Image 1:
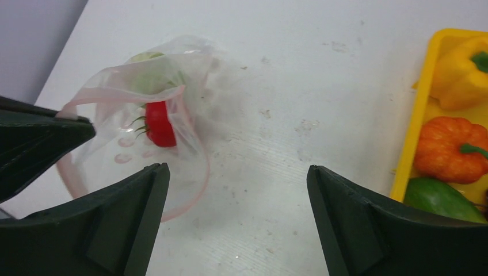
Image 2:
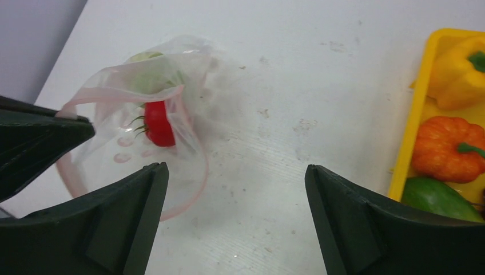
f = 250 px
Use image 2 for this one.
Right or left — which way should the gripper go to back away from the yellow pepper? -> left
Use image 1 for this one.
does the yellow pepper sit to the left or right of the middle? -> right
